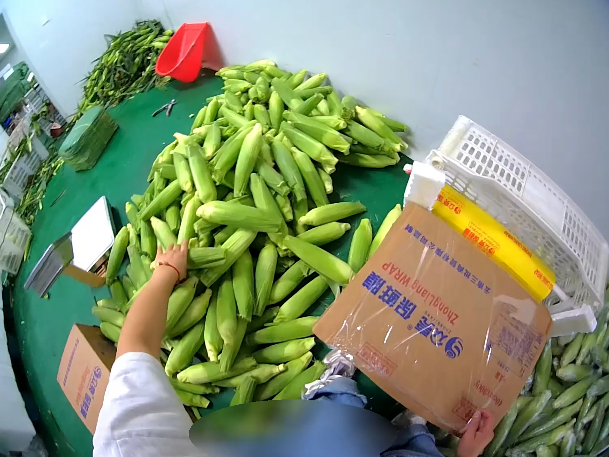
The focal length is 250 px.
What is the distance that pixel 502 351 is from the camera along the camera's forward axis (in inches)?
13.62

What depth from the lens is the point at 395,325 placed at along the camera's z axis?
0.405 metres

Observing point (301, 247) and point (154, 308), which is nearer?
point (154, 308)

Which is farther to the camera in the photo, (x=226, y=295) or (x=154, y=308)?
(x=226, y=295)

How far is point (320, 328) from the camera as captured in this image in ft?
1.384

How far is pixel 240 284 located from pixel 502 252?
2.196ft

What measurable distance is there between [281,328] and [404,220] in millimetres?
422

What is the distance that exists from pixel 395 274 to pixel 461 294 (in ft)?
0.484

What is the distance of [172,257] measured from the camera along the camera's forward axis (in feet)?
1.758

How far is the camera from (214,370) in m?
0.546

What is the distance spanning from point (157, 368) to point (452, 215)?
625mm

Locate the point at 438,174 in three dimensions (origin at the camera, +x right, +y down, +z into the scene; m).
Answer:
(0.256, -0.103, 0.419)

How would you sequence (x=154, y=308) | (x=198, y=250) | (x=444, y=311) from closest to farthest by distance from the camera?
1. (x=154, y=308)
2. (x=444, y=311)
3. (x=198, y=250)

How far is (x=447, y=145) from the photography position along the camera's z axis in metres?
0.407

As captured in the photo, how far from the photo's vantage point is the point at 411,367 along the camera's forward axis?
0.370 metres

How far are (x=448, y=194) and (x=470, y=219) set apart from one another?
81mm

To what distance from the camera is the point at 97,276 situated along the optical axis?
72.4 centimetres

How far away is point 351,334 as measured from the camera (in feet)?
1.334

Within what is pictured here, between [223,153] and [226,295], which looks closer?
[226,295]

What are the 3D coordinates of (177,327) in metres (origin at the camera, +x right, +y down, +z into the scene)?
(-0.361, 0.285, 0.607)

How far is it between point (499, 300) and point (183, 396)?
2.798 feet

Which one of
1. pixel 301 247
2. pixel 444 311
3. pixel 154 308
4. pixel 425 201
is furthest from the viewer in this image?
pixel 301 247

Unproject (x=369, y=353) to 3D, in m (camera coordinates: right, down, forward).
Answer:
(0.115, 0.219, 0.391)
